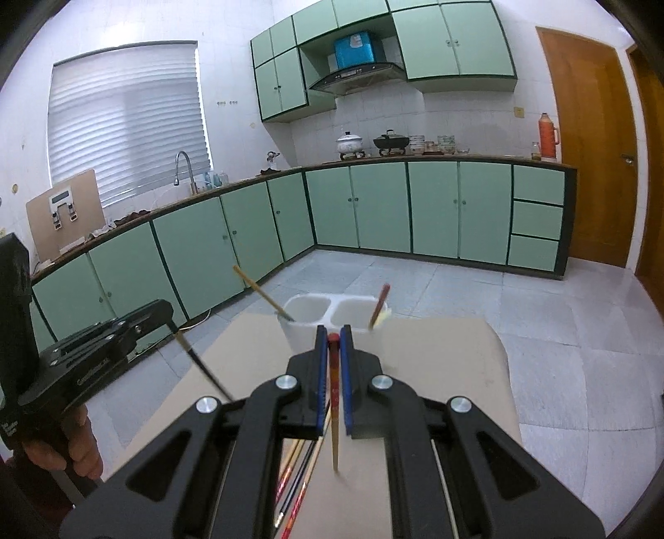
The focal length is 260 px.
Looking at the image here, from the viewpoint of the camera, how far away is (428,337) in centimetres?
43.6

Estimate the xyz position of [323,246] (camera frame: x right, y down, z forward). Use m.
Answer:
(-0.096, -0.232, 2.376)

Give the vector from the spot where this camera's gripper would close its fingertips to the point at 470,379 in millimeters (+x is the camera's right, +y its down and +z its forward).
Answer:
(211, 130, 198)

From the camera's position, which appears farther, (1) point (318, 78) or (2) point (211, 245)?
(1) point (318, 78)

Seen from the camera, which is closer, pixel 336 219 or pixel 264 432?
pixel 264 432

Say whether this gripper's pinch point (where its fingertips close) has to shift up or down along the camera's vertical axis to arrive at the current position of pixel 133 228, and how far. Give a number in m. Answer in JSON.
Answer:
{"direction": "up", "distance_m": 0.274}

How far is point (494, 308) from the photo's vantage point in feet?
3.92

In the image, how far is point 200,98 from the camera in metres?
1.63

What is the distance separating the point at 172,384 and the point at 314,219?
5.778 ft

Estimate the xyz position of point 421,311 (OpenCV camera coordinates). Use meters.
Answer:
(0.472, 0.212, 1.311)

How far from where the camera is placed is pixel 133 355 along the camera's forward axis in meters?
1.13

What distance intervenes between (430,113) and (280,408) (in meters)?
2.30

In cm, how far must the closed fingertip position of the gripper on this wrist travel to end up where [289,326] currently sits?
23.2

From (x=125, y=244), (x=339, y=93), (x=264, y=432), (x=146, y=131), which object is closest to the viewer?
(x=264, y=432)

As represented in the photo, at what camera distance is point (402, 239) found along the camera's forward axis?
1.87 meters

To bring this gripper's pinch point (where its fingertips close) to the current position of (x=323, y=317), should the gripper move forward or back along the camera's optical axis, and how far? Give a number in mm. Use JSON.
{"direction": "forward", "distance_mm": 215}

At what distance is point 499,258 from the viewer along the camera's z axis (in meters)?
1.48

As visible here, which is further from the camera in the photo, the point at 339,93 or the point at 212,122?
the point at 339,93

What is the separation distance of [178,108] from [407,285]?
89.48 inches

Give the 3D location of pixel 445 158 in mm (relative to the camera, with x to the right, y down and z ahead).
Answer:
(716, -729, 1411)

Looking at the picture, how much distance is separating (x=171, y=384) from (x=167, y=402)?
910 mm

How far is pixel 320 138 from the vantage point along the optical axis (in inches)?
95.77

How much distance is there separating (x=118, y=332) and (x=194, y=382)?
356 mm

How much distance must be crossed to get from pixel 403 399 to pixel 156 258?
155.9 centimetres

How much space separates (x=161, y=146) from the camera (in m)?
1.49

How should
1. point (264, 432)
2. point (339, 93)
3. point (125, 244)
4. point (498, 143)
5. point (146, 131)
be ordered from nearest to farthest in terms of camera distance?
1. point (264, 432)
2. point (125, 244)
3. point (146, 131)
4. point (498, 143)
5. point (339, 93)

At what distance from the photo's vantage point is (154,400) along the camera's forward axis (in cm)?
91.2
